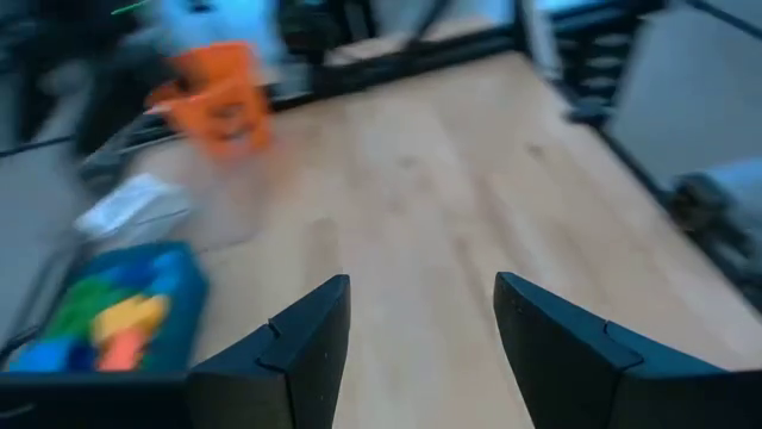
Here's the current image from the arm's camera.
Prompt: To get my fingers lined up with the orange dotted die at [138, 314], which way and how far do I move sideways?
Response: 250 mm left

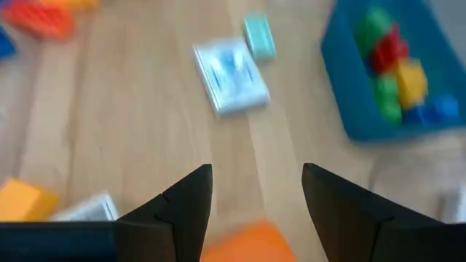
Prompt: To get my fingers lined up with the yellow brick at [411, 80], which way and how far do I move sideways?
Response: 210 mm right

